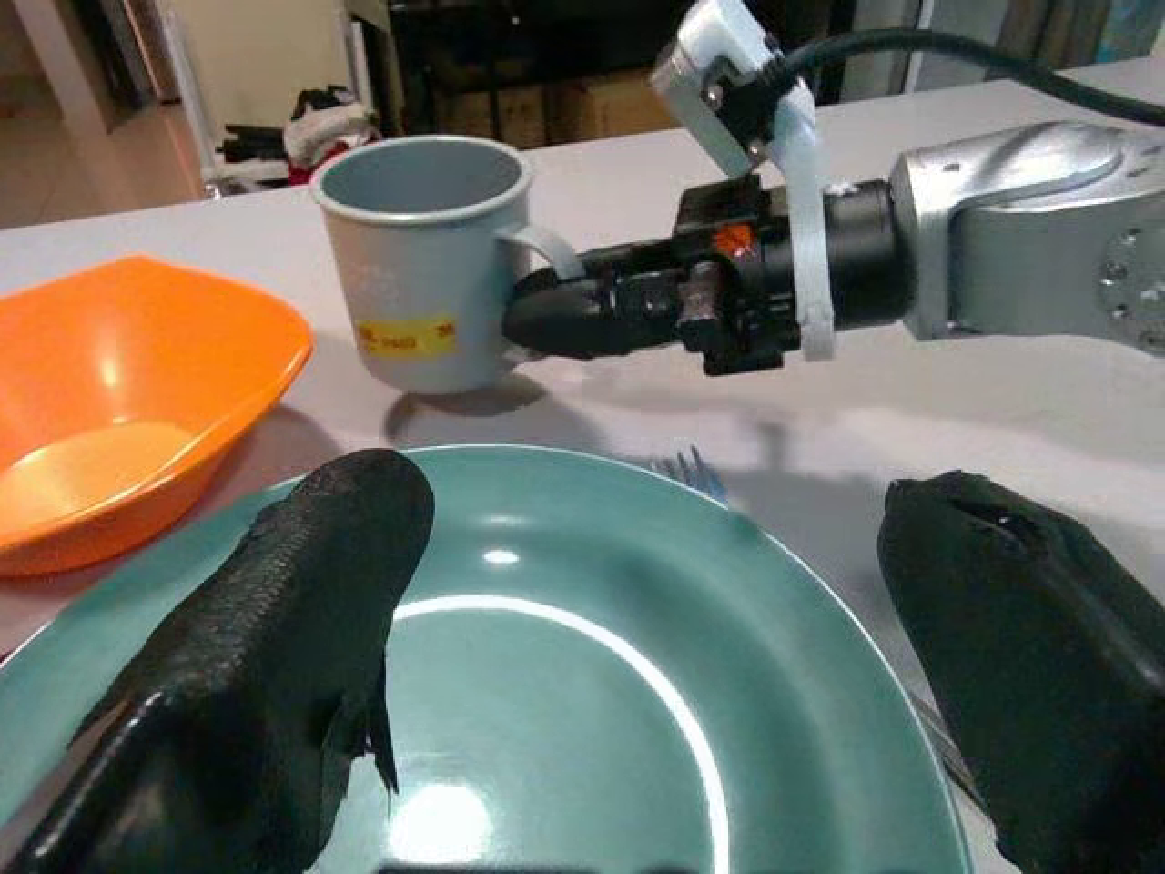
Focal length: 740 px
How long do you think the mug at column 419, row 254 is?
4.2 in
Looking at the mug at column 419, row 254, how wide is it?
2.8 in
Estimate the true distance between the plate at column 601, row 692 and the mug at column 419, row 254.
6.3 in
